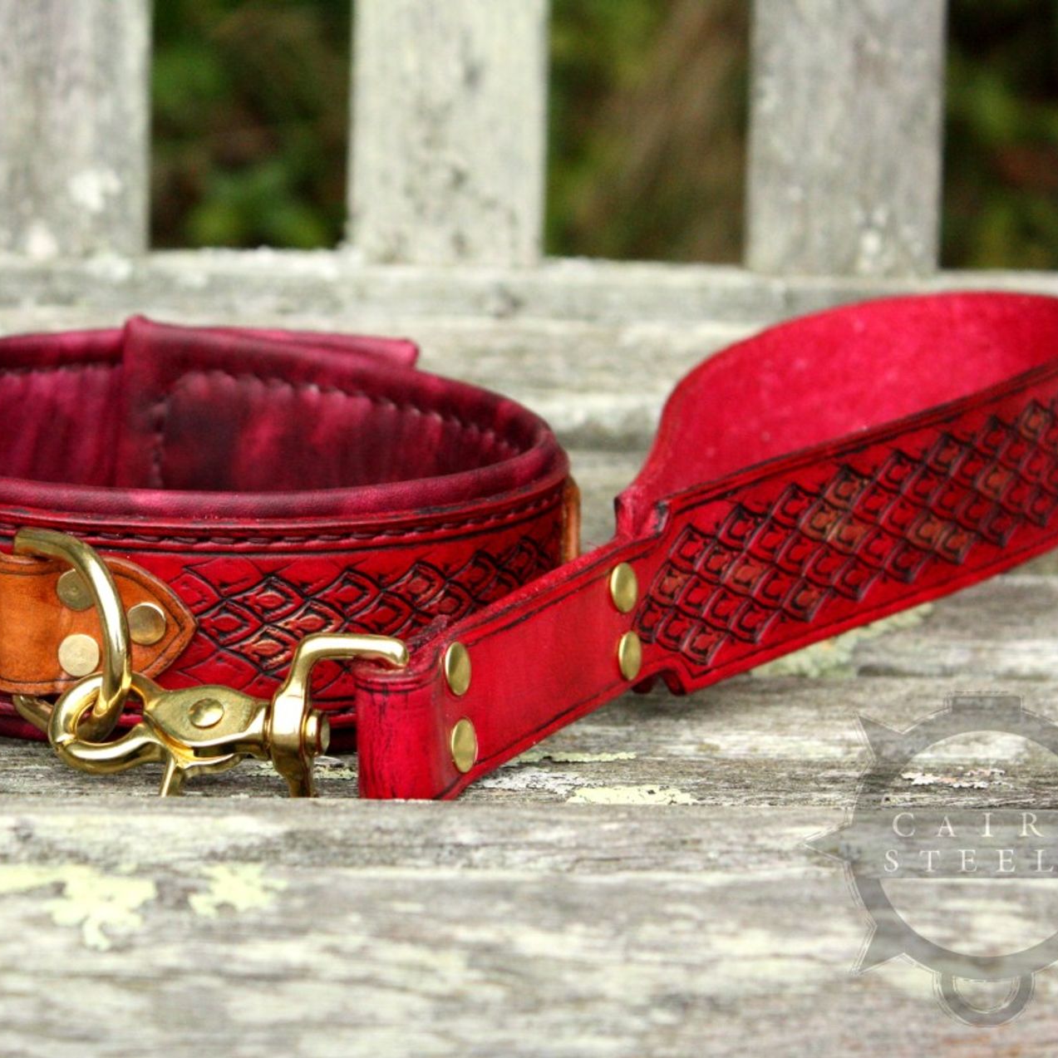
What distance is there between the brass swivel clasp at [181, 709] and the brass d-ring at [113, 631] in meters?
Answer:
0.016 m.
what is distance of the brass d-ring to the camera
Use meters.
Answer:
0.458 m.
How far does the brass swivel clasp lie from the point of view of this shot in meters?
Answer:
0.458 m.
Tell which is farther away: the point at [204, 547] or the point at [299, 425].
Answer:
The point at [299, 425].
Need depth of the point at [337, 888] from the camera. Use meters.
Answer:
0.414 m.
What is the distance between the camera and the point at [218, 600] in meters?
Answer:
0.478 m.
